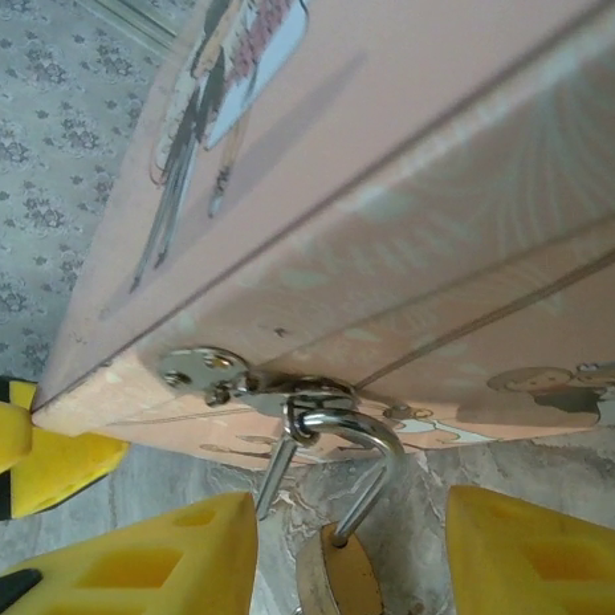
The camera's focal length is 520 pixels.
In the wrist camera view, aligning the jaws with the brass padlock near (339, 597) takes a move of zero centimetres left and four centimetres down.
